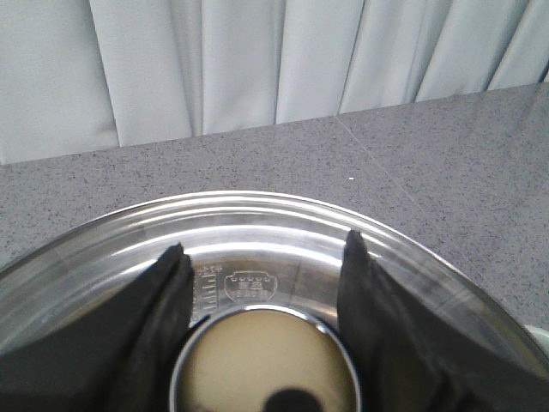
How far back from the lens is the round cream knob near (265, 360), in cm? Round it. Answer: About 9 centimetres.
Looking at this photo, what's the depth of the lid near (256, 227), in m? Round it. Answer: About 0.21 metres.
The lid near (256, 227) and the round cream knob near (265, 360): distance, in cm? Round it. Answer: About 12 centimetres.
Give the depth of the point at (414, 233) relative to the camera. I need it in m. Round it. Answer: About 0.41 metres.
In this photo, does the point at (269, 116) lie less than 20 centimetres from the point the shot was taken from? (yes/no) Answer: No.
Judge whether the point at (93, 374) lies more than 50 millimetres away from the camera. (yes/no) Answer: Yes.
